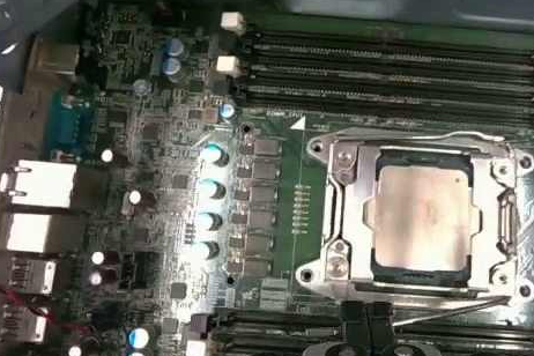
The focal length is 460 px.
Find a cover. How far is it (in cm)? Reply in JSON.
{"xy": [350, 212], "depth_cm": 19.5}
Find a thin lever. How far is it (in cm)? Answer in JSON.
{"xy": [460, 310], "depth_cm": 19.2}
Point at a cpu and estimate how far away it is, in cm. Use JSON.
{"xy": [422, 216], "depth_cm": 19.3}
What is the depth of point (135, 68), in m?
0.21
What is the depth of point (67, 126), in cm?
19.5
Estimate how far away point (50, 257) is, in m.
0.18
